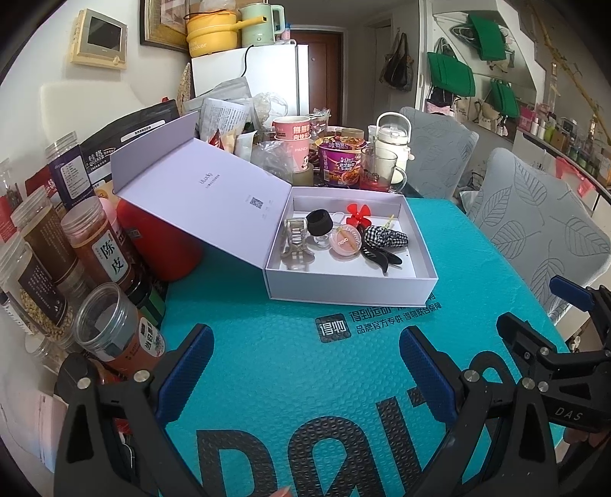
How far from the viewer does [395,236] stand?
14.39 inches

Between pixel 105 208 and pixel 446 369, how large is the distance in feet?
1.31

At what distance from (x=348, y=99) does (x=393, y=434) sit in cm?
406.7

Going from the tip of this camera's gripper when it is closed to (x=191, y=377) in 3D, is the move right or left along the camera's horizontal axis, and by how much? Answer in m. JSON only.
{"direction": "left", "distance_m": 0.048}

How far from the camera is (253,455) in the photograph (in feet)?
0.56

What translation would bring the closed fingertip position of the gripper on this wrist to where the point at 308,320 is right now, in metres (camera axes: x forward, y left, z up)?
(0.163, -0.006, -0.045)

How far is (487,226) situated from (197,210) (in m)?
0.66

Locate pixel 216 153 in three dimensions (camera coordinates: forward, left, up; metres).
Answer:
(0.372, 0.159, 0.189)

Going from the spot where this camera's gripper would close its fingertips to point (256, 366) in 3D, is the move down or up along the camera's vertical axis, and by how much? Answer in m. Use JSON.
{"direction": "down", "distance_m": 0.090}

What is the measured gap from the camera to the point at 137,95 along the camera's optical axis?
1.355 feet

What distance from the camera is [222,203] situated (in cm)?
30.6

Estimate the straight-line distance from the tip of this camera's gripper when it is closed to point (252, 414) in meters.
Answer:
0.16

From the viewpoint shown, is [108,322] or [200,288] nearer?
[108,322]

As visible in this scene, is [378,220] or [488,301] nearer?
[488,301]

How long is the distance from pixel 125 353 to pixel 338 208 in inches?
16.75

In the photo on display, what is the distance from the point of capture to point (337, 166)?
21.34 inches

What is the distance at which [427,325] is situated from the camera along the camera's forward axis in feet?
0.91

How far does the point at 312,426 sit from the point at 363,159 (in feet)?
1.66

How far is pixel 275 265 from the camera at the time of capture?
328 mm

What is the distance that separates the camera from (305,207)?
46.2 cm

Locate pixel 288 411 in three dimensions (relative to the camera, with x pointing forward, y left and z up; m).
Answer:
(0.208, 0.017, -0.160)

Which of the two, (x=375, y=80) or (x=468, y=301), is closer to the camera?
(x=468, y=301)

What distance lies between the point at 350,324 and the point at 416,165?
0.78 metres

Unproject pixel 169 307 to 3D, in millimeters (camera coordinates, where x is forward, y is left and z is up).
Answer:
(308, 205, -73)

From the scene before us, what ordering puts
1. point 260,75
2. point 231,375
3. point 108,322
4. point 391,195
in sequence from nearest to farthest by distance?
point 108,322 < point 231,375 < point 391,195 < point 260,75

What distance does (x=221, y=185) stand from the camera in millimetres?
328

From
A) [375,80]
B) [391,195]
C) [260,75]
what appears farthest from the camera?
[375,80]
